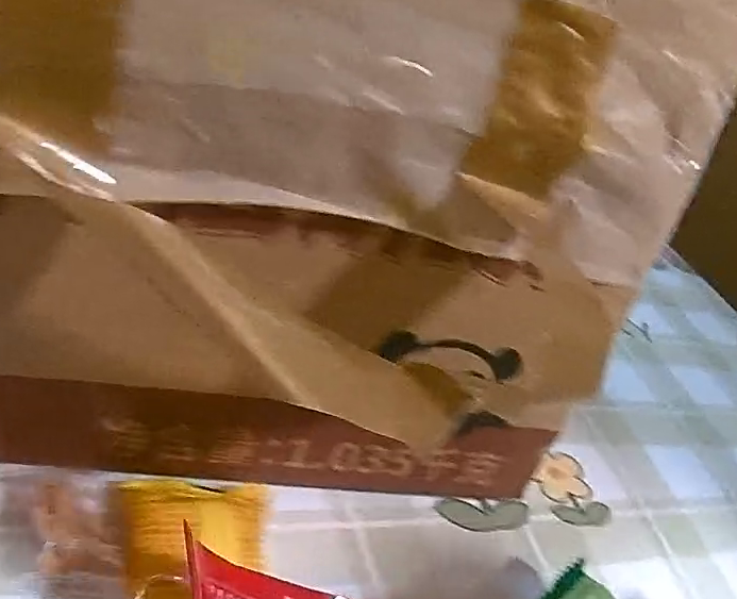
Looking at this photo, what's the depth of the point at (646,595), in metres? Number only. 0.257
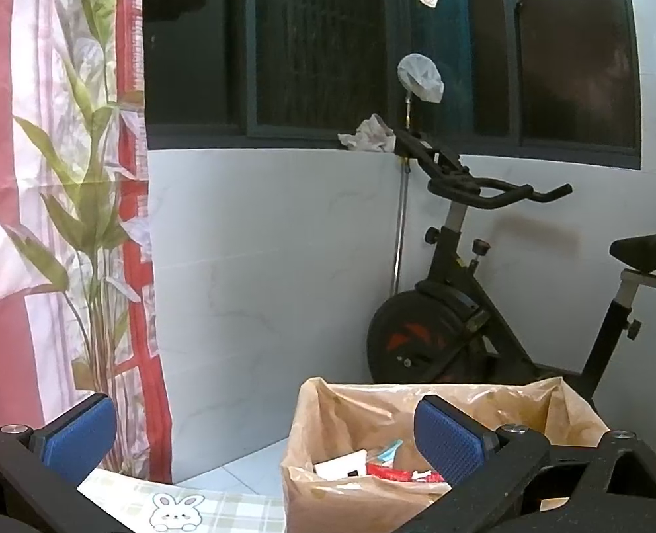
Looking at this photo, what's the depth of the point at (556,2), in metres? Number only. 1.420
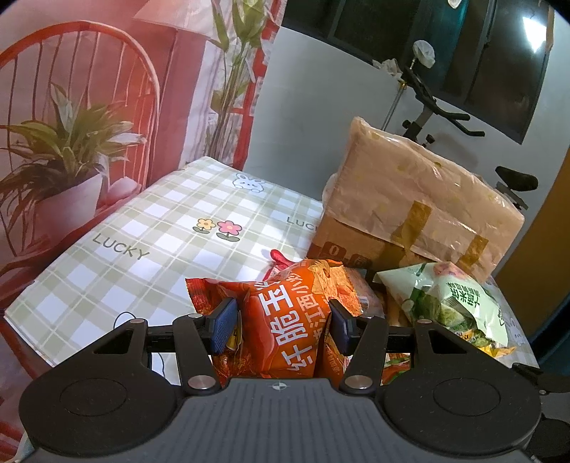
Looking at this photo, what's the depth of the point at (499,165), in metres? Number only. 1.042
